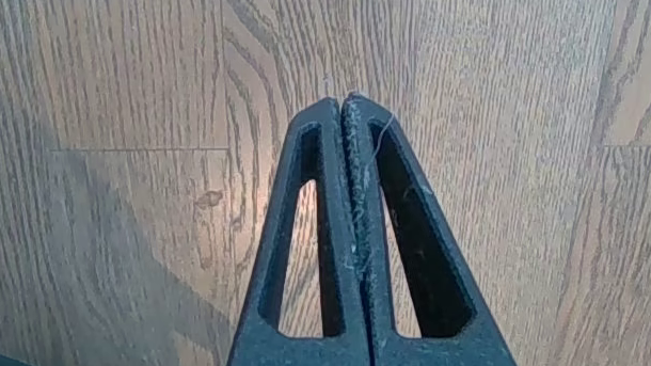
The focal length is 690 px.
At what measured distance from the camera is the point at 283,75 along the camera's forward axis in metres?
0.44

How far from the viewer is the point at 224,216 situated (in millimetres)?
489

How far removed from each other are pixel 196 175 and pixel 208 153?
0.02m

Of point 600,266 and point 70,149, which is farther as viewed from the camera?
point 600,266

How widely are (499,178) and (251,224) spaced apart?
17.7cm

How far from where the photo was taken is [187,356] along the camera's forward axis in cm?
54.5

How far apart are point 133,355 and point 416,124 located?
28.8 cm

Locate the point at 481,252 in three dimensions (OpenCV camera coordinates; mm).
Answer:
(111, 50, 507)

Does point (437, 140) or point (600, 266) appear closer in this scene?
point (437, 140)

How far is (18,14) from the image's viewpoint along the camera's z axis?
1.376 feet

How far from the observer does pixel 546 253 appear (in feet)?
1.67

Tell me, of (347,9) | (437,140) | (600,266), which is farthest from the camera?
(600,266)

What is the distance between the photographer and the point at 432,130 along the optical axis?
1.522ft

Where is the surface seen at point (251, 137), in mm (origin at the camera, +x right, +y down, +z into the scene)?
(-51, -31, 463)

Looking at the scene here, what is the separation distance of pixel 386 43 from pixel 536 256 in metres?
0.20

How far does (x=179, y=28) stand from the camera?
0.43m

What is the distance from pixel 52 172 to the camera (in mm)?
470

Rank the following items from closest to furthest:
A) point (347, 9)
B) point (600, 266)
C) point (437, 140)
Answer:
1. point (347, 9)
2. point (437, 140)
3. point (600, 266)

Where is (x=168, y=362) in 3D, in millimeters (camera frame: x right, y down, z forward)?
(-126, 142, 546)

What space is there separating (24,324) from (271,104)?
26.8 cm

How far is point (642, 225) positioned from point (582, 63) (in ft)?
0.44

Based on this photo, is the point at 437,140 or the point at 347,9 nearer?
the point at 347,9

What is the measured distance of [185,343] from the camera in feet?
1.77
